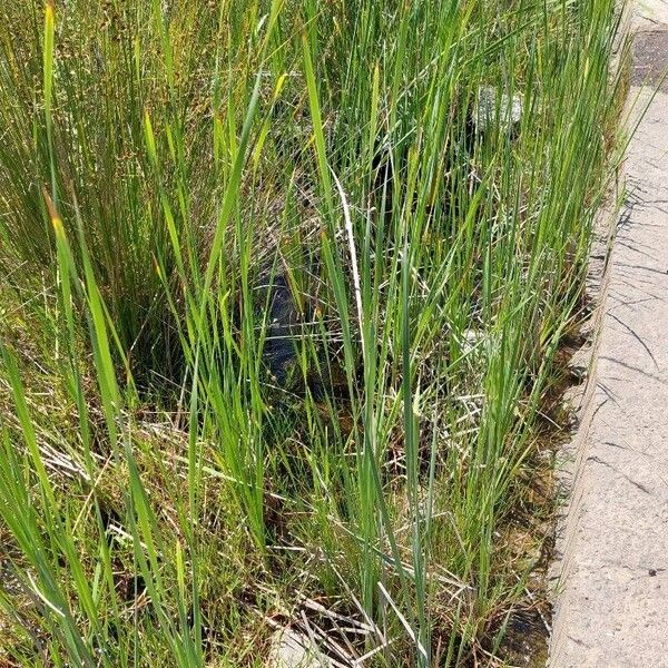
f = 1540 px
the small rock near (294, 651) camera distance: 256.9 centimeters
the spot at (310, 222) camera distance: 318.3 centimeters
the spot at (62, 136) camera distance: 289.6 centimeters
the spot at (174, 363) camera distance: 311.8 centimeters
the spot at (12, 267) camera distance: 304.6 centimeters
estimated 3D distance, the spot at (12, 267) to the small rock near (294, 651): 99.2 centimeters
